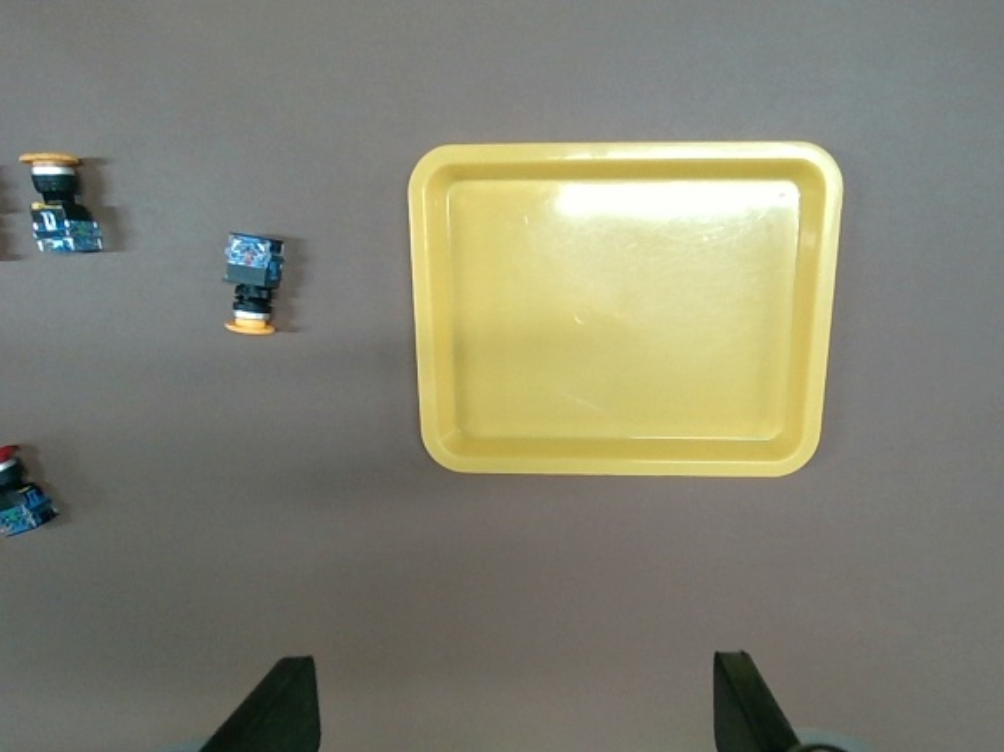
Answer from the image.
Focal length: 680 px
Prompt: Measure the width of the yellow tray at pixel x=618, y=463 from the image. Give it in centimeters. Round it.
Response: Around 33cm

